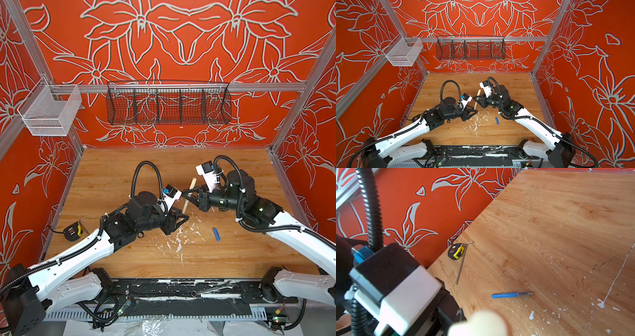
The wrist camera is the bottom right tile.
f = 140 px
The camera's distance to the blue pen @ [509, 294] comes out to 38.8 centimeters.
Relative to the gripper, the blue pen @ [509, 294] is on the right.
